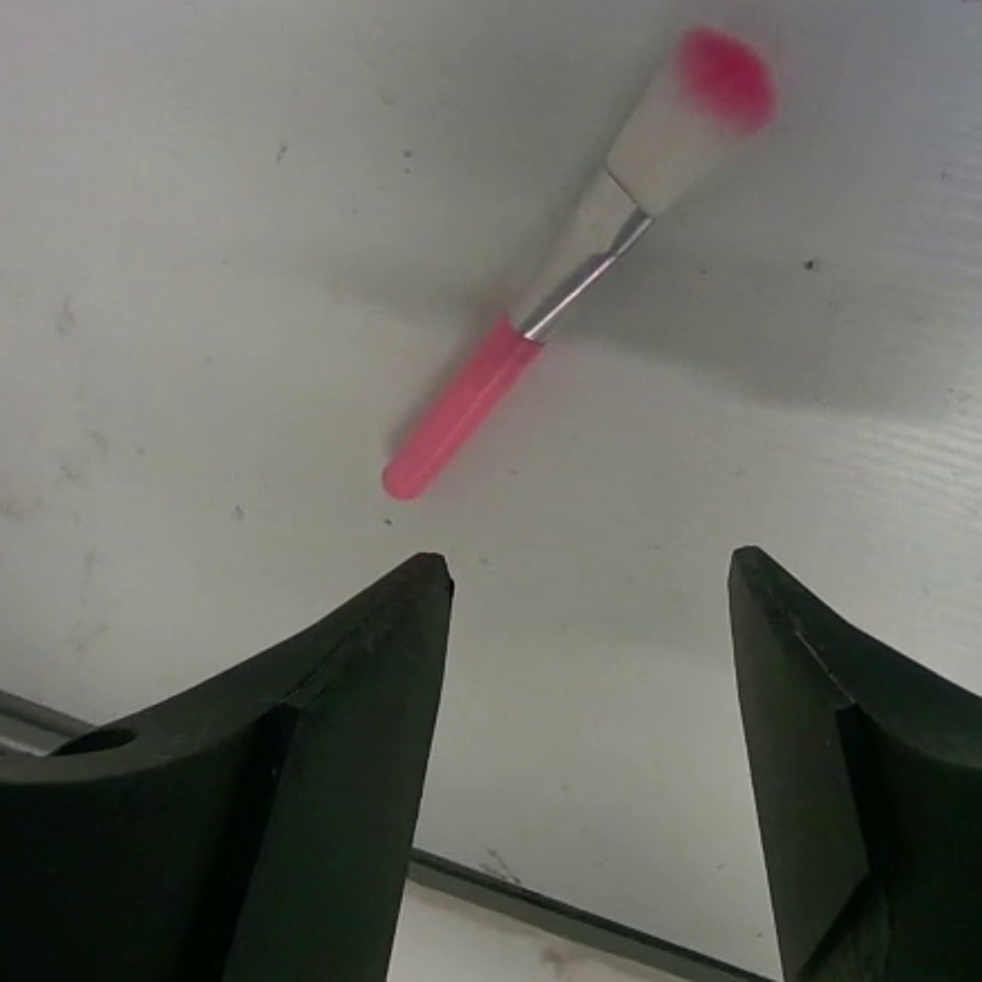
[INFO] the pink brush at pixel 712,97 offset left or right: 0.8 inches right
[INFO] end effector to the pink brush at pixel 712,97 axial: 2.4 inches
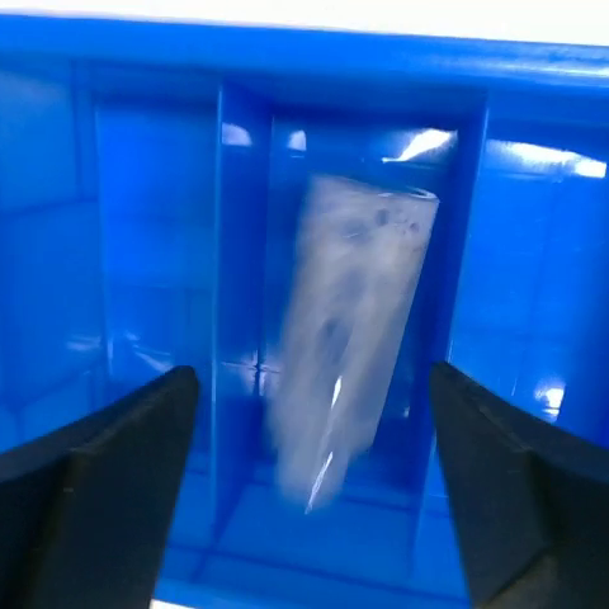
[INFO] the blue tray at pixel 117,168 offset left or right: 3.5 inches left
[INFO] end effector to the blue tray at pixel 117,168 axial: 4.4 inches
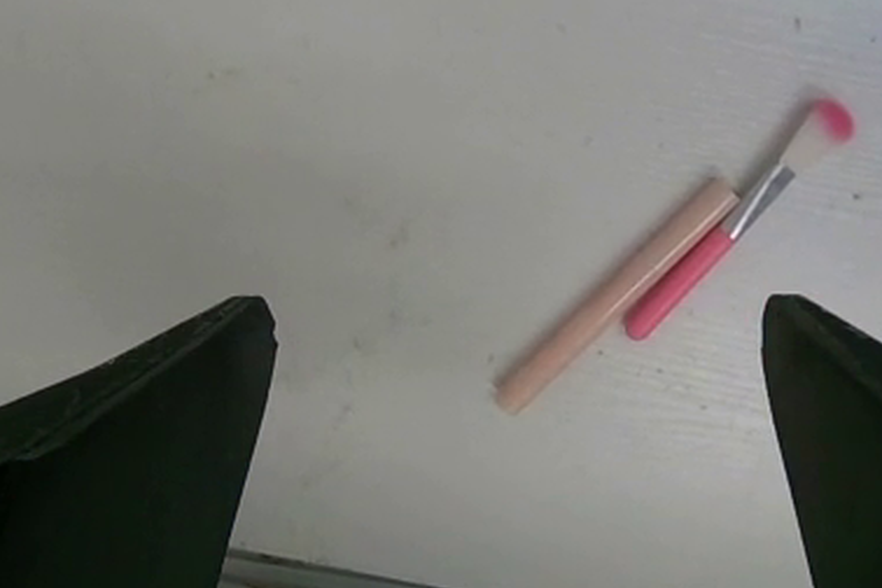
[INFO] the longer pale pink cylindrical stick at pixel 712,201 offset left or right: 2.8 inches right
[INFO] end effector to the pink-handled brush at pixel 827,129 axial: 6.5 inches
